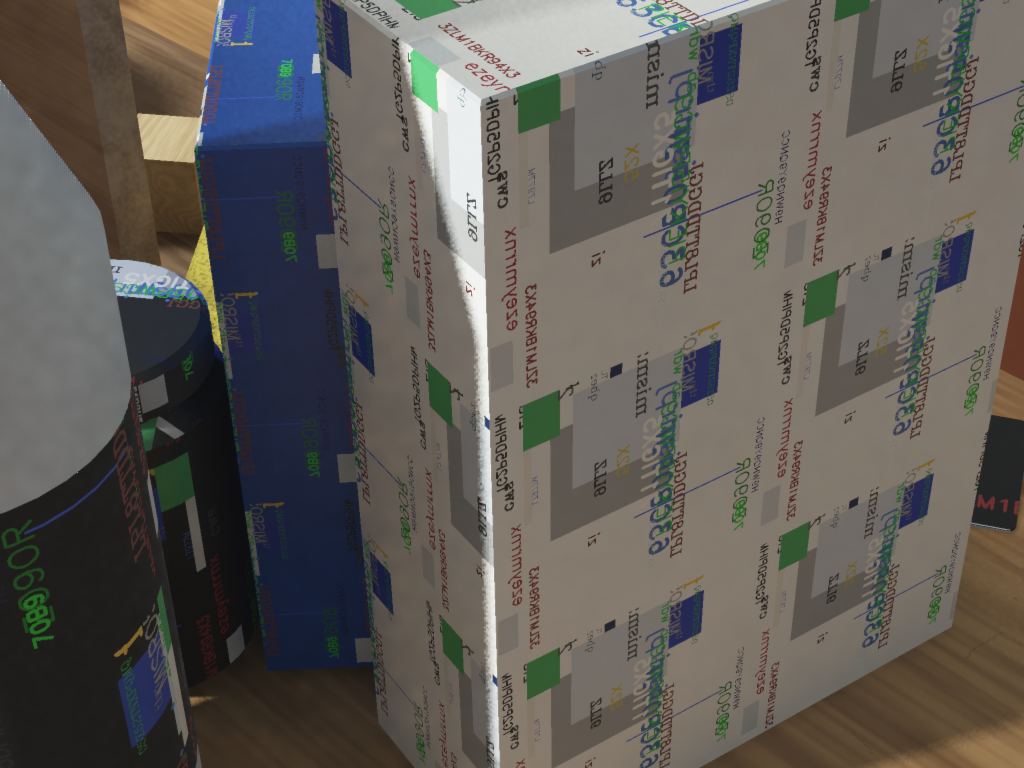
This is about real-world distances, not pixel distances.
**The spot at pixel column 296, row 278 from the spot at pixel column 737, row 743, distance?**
17.3 centimetres

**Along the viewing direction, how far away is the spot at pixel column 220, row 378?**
46.7 centimetres

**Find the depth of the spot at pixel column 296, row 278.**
43.0 centimetres

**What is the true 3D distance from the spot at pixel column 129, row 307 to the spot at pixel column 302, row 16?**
8.4 centimetres

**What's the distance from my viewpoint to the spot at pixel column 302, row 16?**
45.6 centimetres

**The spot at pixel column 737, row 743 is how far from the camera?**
49.0 centimetres

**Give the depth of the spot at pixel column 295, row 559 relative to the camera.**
48.5 centimetres

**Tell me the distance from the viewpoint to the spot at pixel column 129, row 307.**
46.0 centimetres

